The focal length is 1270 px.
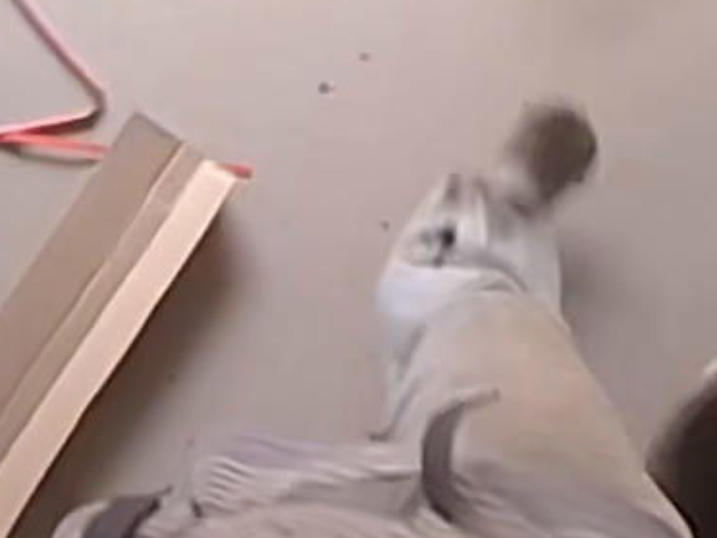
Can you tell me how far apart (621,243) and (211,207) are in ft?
1.405

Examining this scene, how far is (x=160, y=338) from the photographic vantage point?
1.355 metres

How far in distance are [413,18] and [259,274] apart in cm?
32.3

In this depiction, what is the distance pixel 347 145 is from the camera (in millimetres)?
1362

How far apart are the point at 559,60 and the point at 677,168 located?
0.547ft

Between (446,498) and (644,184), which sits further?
(644,184)

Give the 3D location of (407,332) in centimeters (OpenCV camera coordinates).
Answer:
(3.9, 5.2, 106.1)

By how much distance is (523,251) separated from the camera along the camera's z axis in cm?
125.7

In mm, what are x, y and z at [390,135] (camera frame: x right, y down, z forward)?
(33, -143, 1365)

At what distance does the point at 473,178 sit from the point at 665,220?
206mm

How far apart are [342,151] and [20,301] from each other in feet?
1.287

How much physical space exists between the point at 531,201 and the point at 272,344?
1.050 ft

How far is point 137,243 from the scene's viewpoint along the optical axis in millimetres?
1369

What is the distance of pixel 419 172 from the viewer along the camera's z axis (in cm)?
137.8

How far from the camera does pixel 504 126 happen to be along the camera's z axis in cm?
136.6

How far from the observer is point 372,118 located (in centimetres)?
135.9

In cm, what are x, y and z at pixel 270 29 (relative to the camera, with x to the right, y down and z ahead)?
(-9.4, -25.7, 135.0)

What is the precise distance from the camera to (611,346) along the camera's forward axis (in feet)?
4.365

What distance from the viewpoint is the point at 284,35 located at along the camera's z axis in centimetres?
135.1
